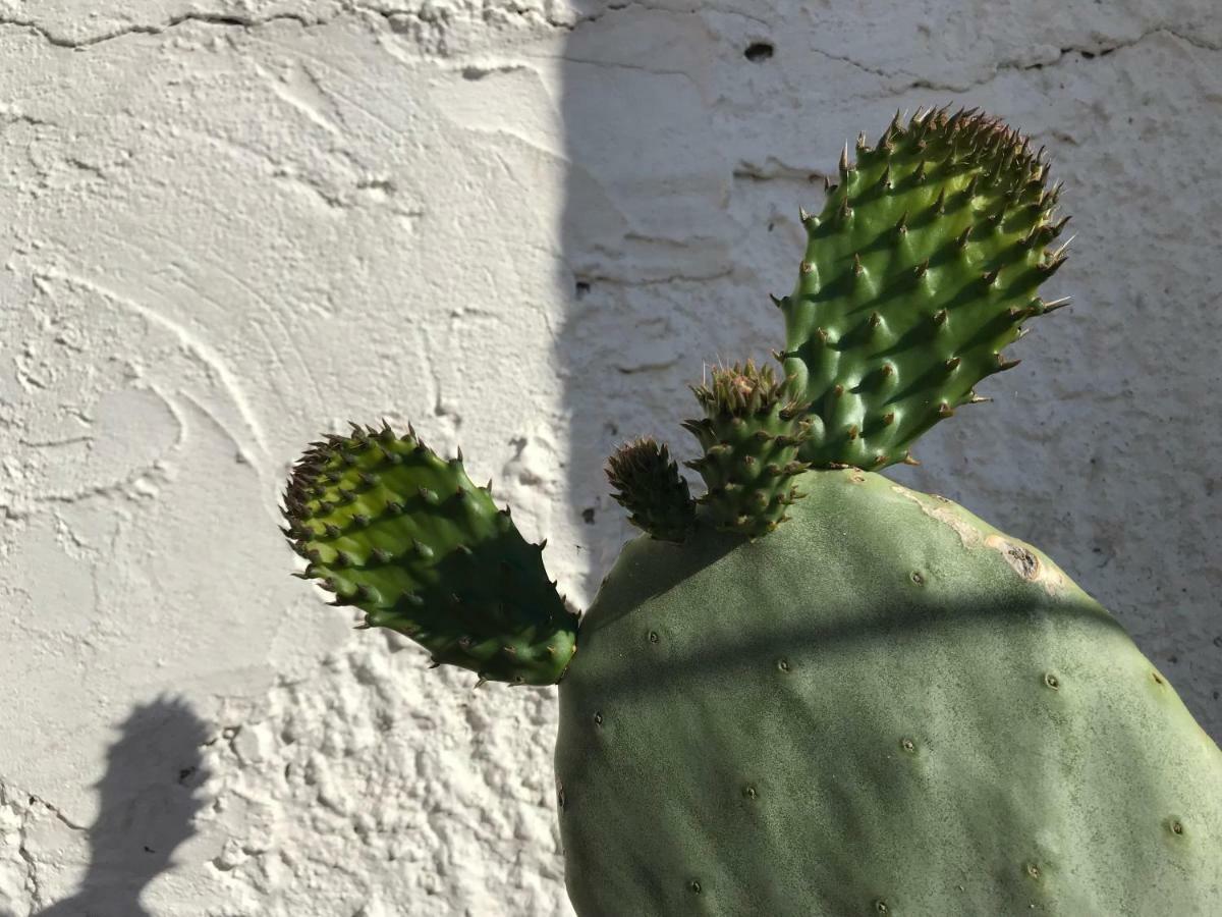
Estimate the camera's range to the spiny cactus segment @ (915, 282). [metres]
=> around 0.501 metres
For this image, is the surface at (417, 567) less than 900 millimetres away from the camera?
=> yes
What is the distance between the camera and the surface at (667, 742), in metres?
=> around 0.485 metres
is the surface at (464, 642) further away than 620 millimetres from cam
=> no
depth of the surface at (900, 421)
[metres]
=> around 0.508 metres
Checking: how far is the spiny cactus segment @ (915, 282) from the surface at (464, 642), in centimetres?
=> around 16.2 centimetres
